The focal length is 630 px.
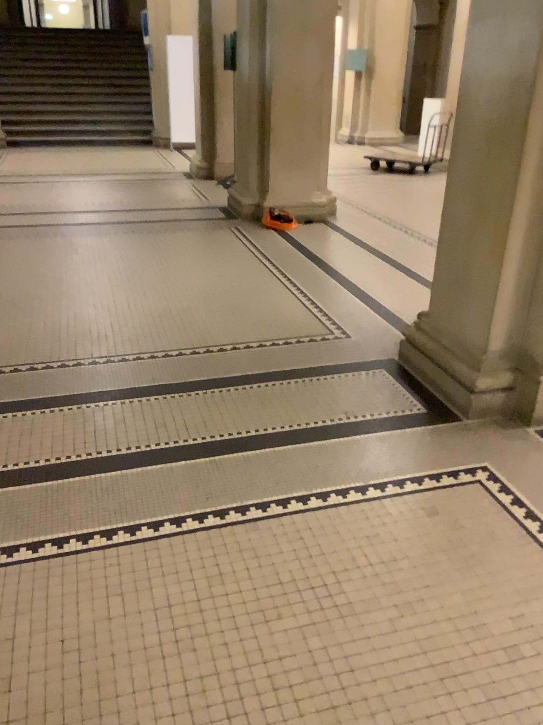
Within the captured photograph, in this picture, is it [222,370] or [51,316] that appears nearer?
[222,370]

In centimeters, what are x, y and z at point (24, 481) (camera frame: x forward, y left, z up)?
(246, 96, -46)

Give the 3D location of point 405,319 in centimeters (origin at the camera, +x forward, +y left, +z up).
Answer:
(419, -88, 28)

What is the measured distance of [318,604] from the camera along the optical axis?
1.93 meters

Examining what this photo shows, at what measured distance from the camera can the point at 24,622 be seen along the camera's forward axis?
6.06 feet

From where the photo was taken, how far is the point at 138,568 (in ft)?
6.76

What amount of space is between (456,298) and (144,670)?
2.23 meters

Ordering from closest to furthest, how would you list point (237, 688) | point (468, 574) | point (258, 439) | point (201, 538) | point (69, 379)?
point (237, 688) → point (468, 574) → point (201, 538) → point (258, 439) → point (69, 379)

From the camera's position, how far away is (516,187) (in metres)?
2.60

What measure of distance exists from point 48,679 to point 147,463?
3.32 ft

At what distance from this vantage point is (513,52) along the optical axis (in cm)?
250

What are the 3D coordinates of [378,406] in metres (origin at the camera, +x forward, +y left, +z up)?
(3.05, -0.51, -0.21)

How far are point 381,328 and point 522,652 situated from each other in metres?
2.42

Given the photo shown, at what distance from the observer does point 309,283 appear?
473 centimetres

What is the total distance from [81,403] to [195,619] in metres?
1.47

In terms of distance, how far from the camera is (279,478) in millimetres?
2521

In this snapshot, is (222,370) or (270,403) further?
(222,370)

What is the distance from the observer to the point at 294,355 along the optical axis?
3562mm

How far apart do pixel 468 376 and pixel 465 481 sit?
667 mm

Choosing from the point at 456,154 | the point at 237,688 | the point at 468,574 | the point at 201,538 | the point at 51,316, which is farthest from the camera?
the point at 51,316

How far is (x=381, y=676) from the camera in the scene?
5.60ft

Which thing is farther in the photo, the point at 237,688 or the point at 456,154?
the point at 456,154

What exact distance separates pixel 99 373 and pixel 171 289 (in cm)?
137
